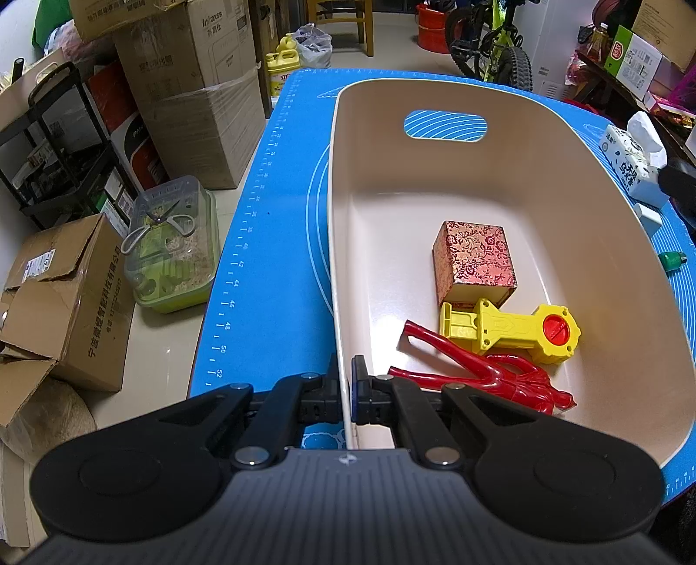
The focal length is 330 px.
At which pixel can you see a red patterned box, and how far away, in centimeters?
(474, 259), 23.0 centimeters

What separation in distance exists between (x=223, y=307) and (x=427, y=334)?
16.2cm

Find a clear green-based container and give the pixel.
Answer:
(174, 252)

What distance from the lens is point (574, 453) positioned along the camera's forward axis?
51mm

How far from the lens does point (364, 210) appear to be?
0.305m

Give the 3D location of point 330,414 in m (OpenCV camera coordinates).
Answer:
(-0.006, 0.042, 0.097)

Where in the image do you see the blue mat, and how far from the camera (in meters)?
(279,183), 0.327 meters

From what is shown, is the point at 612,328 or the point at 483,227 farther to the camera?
the point at 483,227

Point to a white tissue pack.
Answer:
(631,161)

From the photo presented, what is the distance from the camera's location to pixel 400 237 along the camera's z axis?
0.957 feet

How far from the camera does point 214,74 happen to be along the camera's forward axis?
0.680 metres

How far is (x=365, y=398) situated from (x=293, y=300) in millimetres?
164

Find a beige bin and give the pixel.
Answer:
(344,183)

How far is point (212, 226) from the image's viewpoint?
0.776m

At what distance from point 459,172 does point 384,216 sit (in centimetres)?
9.2

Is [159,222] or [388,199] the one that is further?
[159,222]

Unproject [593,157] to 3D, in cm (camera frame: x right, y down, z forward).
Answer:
(19.3, -10.0, 18.9)

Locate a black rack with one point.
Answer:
(57, 144)

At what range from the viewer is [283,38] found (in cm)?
123.1

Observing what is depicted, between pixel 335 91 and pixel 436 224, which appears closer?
pixel 436 224

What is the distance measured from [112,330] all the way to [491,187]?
2.734 ft

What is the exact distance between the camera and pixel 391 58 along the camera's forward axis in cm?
159.8

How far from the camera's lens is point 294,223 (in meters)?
0.296
